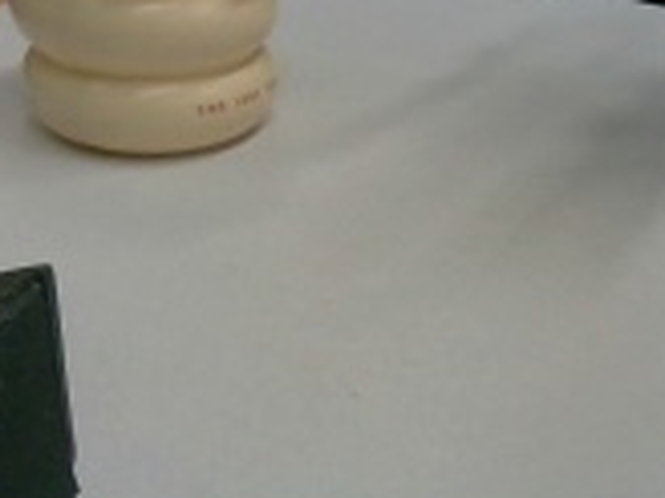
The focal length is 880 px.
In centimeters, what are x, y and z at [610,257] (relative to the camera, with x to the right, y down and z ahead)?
(10.0, 0.3, 30.8)

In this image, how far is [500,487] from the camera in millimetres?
212

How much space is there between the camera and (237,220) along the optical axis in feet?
1.053

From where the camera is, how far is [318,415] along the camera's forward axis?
234 mm

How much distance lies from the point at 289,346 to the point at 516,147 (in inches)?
6.85

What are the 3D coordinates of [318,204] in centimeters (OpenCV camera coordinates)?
(-0.5, -1.7, 33.3)

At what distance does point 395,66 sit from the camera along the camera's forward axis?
1.523 ft

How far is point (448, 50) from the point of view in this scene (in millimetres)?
489

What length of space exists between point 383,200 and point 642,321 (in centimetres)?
11.0

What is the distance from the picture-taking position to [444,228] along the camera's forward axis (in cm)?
32.1

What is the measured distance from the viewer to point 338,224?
0.322 meters

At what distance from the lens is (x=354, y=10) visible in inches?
21.36

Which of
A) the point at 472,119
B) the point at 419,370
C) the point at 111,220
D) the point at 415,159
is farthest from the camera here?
the point at 472,119

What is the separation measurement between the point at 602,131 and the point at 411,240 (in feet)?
0.473

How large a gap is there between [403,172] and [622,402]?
0.493 feet

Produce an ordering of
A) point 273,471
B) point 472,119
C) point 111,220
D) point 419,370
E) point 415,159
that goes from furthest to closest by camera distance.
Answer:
point 472,119 → point 415,159 → point 111,220 → point 419,370 → point 273,471

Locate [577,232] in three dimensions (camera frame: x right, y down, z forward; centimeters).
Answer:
(9.2, -0.6, 32.2)

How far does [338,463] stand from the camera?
21.9 centimetres

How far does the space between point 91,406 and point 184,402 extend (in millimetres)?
24

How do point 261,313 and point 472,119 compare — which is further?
point 472,119

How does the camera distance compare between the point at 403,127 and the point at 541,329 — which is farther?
the point at 403,127

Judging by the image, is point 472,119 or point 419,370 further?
point 472,119

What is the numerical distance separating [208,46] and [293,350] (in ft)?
0.449
